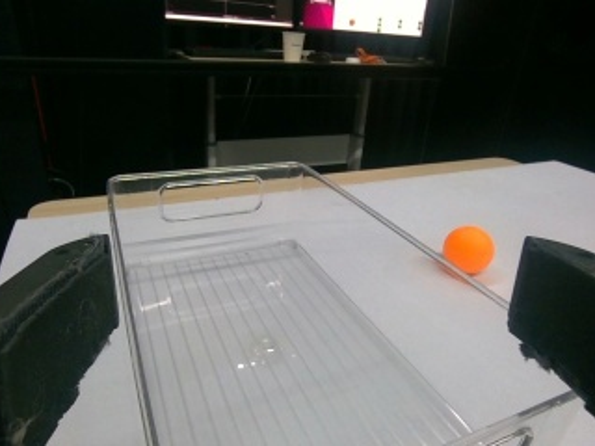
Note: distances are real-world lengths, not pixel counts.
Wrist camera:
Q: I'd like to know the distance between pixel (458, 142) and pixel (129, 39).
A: 4.3 feet.
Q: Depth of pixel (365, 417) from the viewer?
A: 0.7 feet.
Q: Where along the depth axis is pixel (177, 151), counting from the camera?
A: 5.7 feet.
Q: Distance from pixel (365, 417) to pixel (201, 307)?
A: 0.4 feet.
